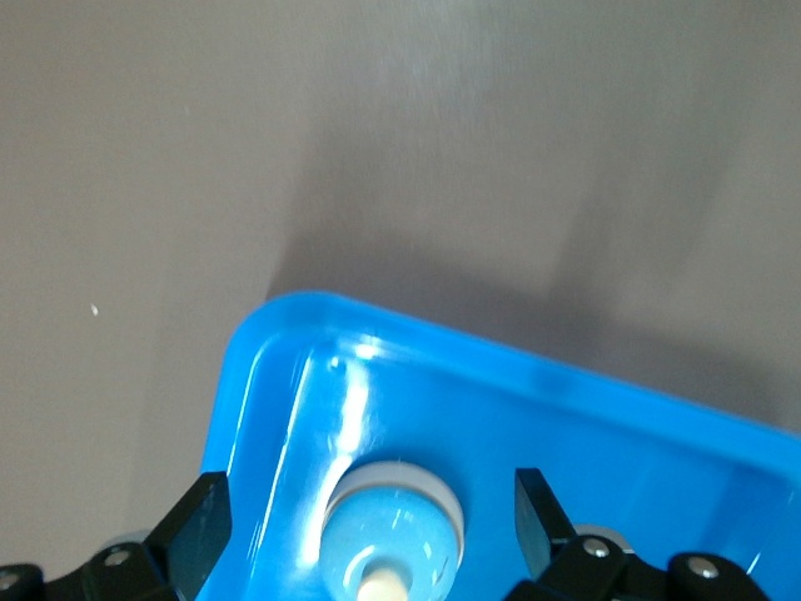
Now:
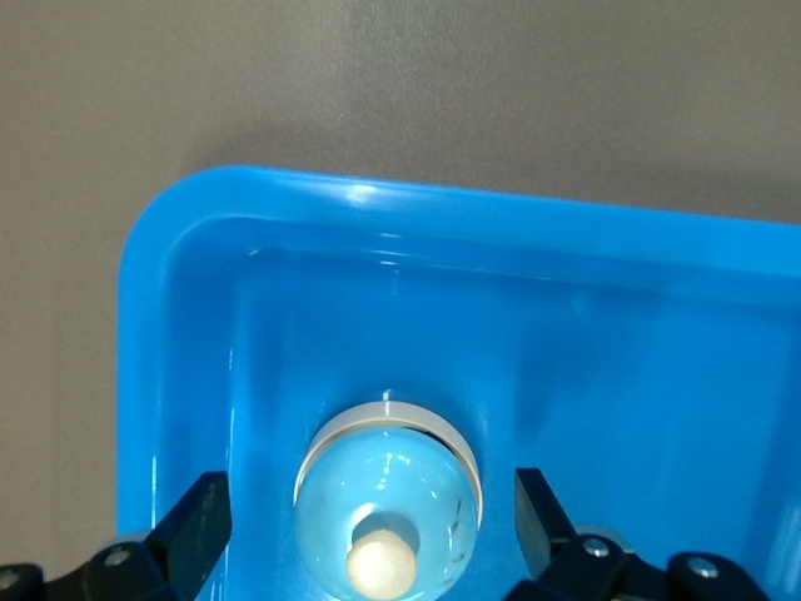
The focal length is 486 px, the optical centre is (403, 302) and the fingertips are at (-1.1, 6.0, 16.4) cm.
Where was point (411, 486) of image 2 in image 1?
[411, 539]
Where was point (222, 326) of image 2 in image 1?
[286, 392]
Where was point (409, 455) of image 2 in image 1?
[412, 514]
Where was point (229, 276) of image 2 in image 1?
[299, 362]
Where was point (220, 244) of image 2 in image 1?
[299, 340]
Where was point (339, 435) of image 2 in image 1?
[363, 486]
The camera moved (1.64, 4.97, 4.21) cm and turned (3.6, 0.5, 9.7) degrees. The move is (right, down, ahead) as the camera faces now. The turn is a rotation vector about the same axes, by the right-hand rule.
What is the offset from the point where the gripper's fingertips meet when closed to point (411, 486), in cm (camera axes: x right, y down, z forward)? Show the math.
In image 1: (411, 539)
Lens distortion: small
With the camera's turn undone = (411, 539) rotated by (-3.6, -0.5, -9.7) degrees = (451, 573)
Disparity in y = 573 - 486 = 87 px
Pixels from centre = 573 - 302 = 271 px
Depth = (focal length · move down - pixels from centre · move ahead) / disparity = (486 · 4.97 - 271 · 4.21) / 87 = (2415.42 - 1140.91) / 87 = 1274.51 / 87 = 14.6 cm
Right of the camera = (x - centre x) · depth / focal length = (411 - 403) · 14.6 / 486 = 0.2 cm
Down from the camera = (y - centre y) · depth / focal length = (486 - 302) · 14.6 / 486 = 5.5 cm
Offset = (right, down, depth) - fingertips = (0.2, 5.5, 14.6) - (-1.1, 6.0, 16.4) = (1.3, -0.5, -1.8) cm
Between the fingers? yes
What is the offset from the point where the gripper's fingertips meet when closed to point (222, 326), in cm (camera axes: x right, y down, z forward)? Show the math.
In image 1: (286, 392)
Lens distortion: small
With the camera's turn undone = (286, 392) rotated by (-3.6, -0.5, -9.7) degrees = (299, 443)
Disparity in y = 443 - 326 = 117 px
Pixels from centre = 443 - 302 = 141 px
Depth = (focal length · move down - pixels from centre · move ahead) / disparity = (486 · 4.97 - 141 · 4.21) / 117 = (2415.42 - 593.61) / 117 = 1821.81 / 117 = 15.6 cm
Right of the camera = (x - centre x) · depth / focal length = (222 - 403) · 15.6 / 486 = -5.8 cm
Down from the camera = (y - centre y) · depth / focal length = (326 - 302) · 15.6 / 486 = 0.8 cm
Offset = (right, down, depth) - fingertips = (-5.8, 0.8, 15.6) - (-1.1, 6.0, 16.4) = (-4.7, -5.2, -0.8) cm
Between the fingers? no
